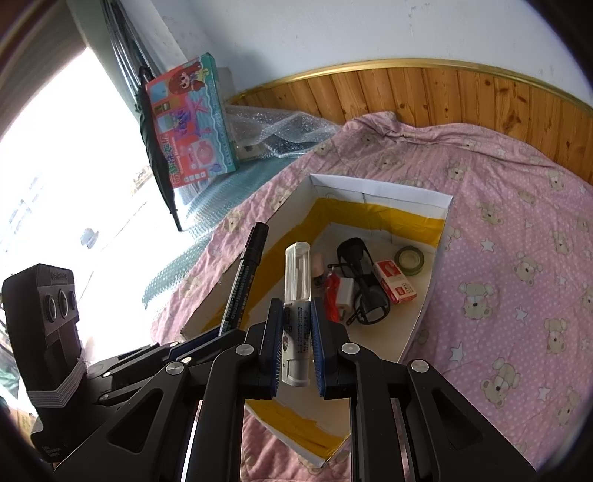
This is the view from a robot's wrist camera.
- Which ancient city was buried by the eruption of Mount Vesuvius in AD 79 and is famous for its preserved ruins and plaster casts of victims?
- The city was Pompeii.
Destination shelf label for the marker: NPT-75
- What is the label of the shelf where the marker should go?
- NPT-75
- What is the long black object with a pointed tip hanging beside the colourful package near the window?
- Umbrella
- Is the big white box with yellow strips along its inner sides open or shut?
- The box is open at the top.
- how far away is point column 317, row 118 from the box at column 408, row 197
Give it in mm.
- Around 516 mm
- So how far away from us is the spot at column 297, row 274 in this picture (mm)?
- Around 139 mm
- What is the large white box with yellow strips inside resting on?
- It is resting on pink bedding with a teddy bear pattern.
